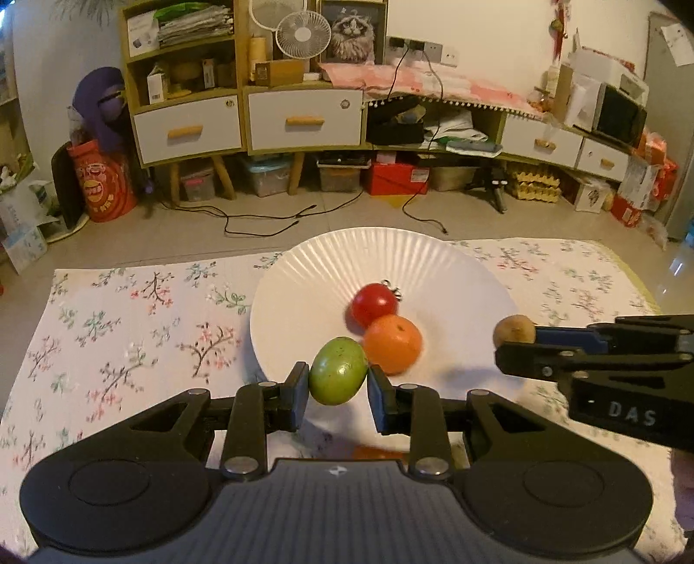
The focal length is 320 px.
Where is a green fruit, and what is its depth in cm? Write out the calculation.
Pixel: (338, 371)
Edge pixels: (322, 403), (353, 340)
Apparent size = √((353 − 322)² + (403 − 340)²) = 70 px
Physical size ≈ 3.3 cm
Depth = focal length × physical size / apparent size = 320 × 3.3 / 70 = 15.1 cm
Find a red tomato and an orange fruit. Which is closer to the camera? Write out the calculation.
Red tomato: pixel (374, 302), depth ≈ 24.3 cm
Orange fruit: pixel (391, 343), depth ≈ 21.5 cm
Depths: 21.5 < 24.3
Closer to the camera: orange fruit
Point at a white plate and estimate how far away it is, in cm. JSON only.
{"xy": [456, 302], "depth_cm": 26.8}
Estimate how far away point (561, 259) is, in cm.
34.8
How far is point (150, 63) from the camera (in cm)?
71.1
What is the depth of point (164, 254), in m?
0.869
